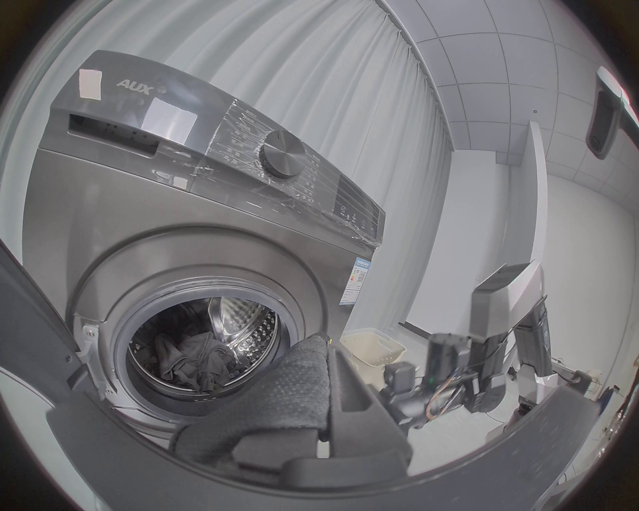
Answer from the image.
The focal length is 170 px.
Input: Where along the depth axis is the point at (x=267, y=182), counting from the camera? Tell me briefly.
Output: Looks like 18.7 cm.
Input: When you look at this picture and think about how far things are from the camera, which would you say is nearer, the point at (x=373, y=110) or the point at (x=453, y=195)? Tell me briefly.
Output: Pretty sure it's the point at (x=373, y=110).
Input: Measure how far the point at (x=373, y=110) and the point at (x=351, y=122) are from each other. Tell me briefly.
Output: Close to 23.7 cm.
